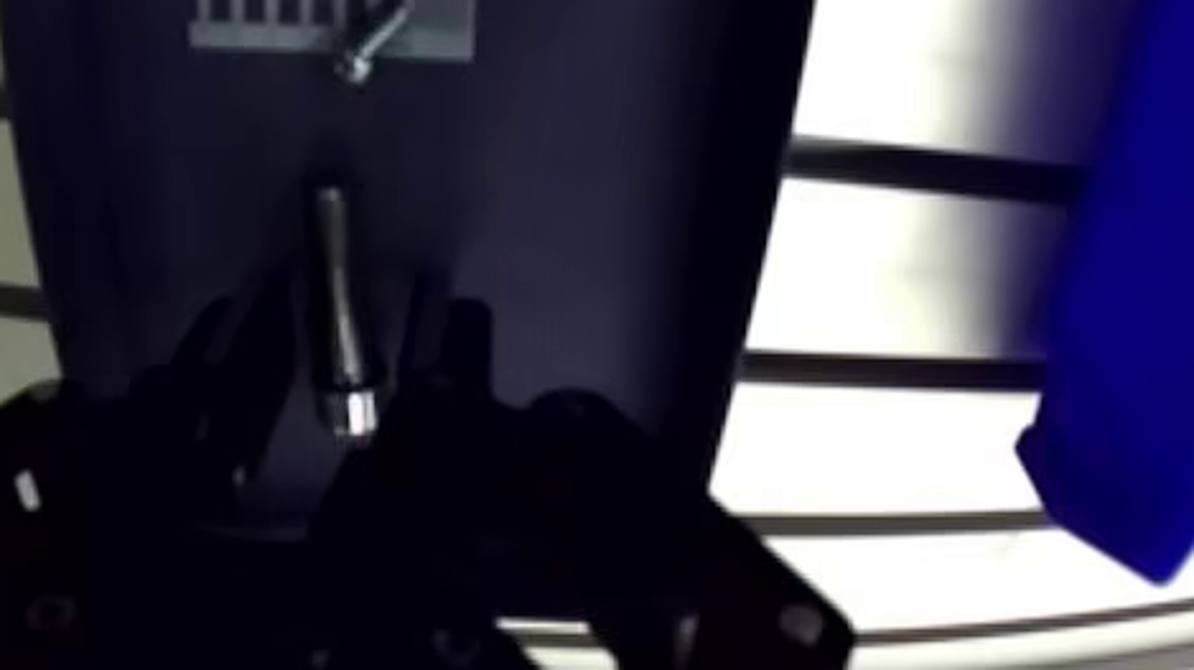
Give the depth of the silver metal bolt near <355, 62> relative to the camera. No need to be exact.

~159mm

